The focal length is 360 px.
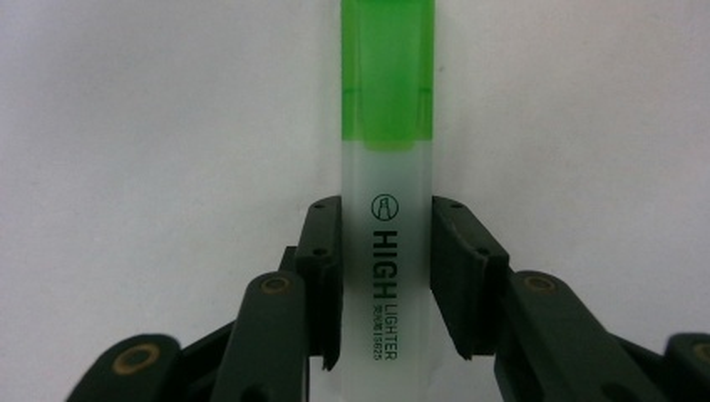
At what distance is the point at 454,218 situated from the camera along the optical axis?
87 mm

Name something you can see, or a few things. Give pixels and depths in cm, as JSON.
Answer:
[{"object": "highlighter", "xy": [385, 208], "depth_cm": 8.8}]

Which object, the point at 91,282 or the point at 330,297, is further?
the point at 91,282

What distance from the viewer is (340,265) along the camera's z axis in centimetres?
8.0

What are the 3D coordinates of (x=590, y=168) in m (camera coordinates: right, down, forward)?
(0.076, -0.011, 0.117)

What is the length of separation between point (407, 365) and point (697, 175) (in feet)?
0.369

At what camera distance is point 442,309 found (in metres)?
0.088

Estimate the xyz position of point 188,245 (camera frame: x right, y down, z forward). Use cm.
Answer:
(-5.5, 1.5, 12.1)

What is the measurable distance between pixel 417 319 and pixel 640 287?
0.285 feet

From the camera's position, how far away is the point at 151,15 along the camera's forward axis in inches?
4.28

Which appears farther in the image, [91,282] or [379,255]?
[91,282]

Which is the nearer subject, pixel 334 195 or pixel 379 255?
pixel 379 255

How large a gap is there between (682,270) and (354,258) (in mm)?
116

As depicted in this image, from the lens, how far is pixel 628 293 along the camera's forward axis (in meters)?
0.124

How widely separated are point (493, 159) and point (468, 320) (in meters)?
0.060

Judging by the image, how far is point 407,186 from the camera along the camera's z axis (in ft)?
0.287

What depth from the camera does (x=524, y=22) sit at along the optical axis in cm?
11.0

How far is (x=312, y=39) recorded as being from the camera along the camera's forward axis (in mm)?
111
